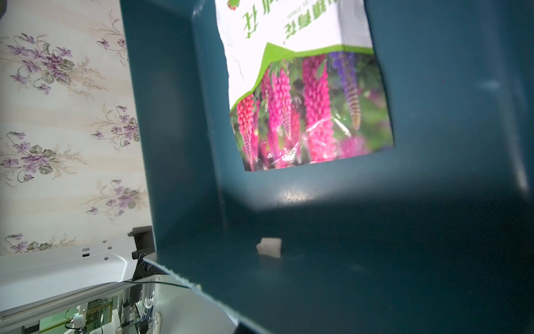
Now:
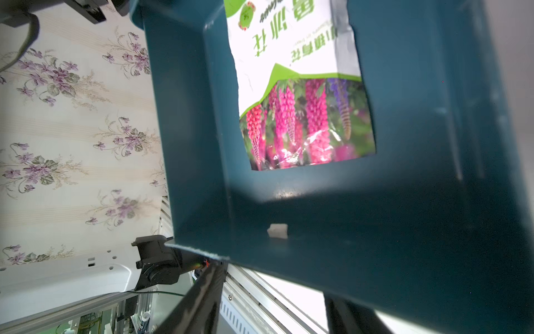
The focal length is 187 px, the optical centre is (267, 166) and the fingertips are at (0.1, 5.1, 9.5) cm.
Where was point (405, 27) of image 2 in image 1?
out of view
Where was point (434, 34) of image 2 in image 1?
out of view
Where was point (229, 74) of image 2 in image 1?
[219, 63]
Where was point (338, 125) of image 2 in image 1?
[343, 112]
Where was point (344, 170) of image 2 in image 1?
[353, 170]
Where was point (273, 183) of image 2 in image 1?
[268, 186]
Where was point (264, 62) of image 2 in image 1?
[256, 43]
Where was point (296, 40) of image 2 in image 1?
[291, 11]
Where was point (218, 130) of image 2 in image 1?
[209, 127]
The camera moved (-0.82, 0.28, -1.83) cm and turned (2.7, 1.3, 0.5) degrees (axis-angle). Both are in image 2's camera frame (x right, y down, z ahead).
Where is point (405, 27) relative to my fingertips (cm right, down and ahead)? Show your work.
Same point in image 1: out of view, so can't triangulate
Depth by eye ≈ 9.2 cm
Right of the camera ≈ 6.8 cm
Down from the camera ≈ -6.4 cm
Offset = (right, down, depth) - fingertips = (6.8, -6.4, 9.2) - (0.1, 5.1, 9.5) = (6.7, -11.5, -0.3) cm
Between the fingers? no
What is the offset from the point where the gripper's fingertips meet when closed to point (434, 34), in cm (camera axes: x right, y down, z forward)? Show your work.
Same point in image 1: out of view, so can't triangulate
Depth by eye ≈ 8.6 cm
Right of the camera ≈ 7.7 cm
Down from the camera ≈ -5.6 cm
Offset = (right, down, depth) - fingertips = (7.7, -5.6, 8.6) - (0.1, 5.1, 9.5) = (7.6, -10.7, -0.9) cm
Between the fingers? no
